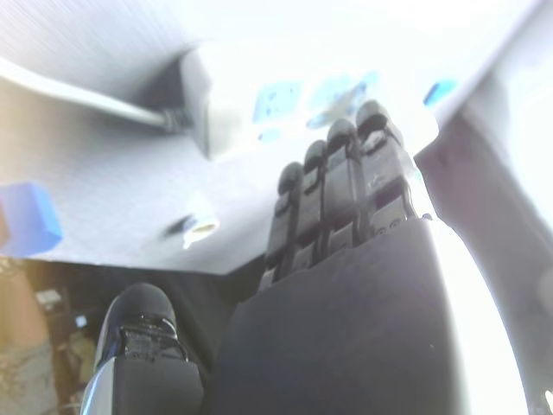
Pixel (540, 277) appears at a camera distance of 23.6 inches.
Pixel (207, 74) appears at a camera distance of 5.6 inches.
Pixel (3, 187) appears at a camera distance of 6.4 inches.
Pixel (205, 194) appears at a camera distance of 12.1 inches.
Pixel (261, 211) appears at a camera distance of 18.1 inches.
